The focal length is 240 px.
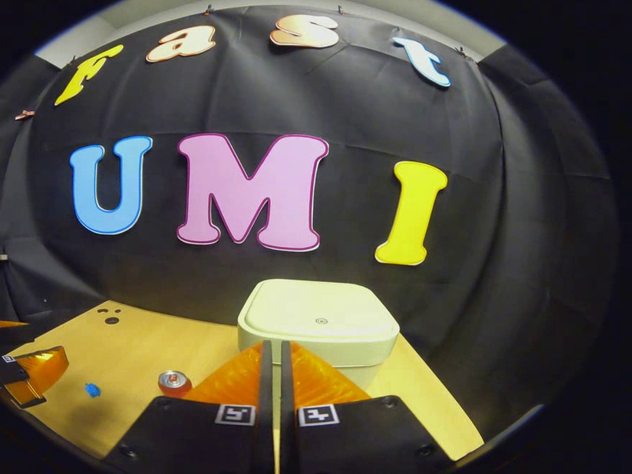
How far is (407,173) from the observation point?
0.506 metres

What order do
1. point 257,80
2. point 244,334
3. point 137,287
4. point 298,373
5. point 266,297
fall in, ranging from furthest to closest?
point 137,287 → point 257,80 → point 266,297 → point 244,334 → point 298,373

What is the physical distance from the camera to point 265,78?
41.6 centimetres

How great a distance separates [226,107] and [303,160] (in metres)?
0.234

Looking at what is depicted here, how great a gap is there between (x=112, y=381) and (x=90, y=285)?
49.9 cm

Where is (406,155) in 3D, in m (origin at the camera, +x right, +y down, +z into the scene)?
(0.227, -0.223, 0.499)

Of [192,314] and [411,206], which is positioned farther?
[192,314]

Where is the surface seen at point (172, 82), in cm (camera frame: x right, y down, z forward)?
(-33.4, -45.9, 36.9)

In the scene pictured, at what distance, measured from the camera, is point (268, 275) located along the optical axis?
0.556m

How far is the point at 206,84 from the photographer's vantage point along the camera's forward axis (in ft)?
1.290

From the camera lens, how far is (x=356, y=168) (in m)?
0.498

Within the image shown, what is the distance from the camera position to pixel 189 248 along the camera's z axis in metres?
0.509

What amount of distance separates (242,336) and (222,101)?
0.539 meters

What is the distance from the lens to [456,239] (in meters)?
0.577

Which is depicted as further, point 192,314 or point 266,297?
point 192,314

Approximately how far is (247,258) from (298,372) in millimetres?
460

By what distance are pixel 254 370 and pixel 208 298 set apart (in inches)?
22.08

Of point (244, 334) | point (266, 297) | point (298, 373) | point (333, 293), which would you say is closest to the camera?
point (298, 373)

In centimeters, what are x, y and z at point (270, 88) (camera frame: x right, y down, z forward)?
(-8.5, -39.5, 42.5)

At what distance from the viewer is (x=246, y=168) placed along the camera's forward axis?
1.535 ft

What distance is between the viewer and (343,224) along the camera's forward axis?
533mm

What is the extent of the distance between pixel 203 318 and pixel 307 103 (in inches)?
29.17

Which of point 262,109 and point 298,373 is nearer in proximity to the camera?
point 298,373
